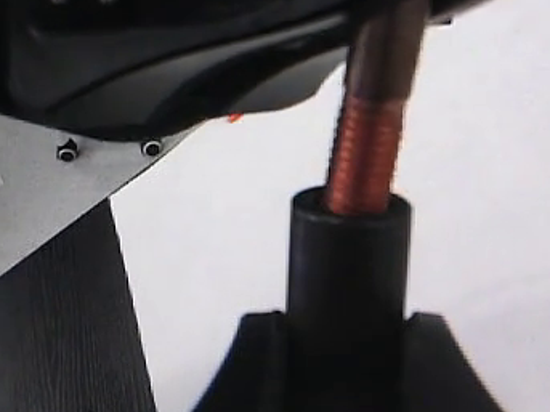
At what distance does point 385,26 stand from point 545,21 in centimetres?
44.7

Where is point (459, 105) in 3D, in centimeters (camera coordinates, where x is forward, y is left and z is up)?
(50.3, -11.9, 6.5)

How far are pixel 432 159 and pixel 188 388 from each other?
20.7 centimetres

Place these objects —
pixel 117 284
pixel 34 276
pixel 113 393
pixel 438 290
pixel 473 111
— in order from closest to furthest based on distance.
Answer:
pixel 438 290
pixel 473 111
pixel 113 393
pixel 117 284
pixel 34 276

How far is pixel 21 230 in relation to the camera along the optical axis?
2.21m

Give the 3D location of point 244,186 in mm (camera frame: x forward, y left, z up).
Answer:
(587, 22, 14)

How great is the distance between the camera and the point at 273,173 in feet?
1.89

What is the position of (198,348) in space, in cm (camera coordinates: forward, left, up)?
(52.3, 4.8, -9.0)

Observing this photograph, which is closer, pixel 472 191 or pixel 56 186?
pixel 472 191

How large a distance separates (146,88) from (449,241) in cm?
34.5

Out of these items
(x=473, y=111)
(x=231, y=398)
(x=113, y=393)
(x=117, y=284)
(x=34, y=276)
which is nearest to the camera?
(x=231, y=398)

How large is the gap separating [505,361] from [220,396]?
321 mm

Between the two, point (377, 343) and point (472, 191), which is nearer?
point (377, 343)

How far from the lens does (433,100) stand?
52.0cm

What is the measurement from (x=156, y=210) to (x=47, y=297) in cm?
11.2

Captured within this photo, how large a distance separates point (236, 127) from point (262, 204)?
96mm

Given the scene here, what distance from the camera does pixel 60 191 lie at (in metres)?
2.20

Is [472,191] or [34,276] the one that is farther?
[34,276]

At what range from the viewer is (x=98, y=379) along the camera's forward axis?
1.853 ft

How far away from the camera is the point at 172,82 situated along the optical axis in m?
0.12

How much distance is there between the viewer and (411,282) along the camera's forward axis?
44.8cm

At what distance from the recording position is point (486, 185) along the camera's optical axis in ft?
1.49

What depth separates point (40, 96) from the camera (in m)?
0.13
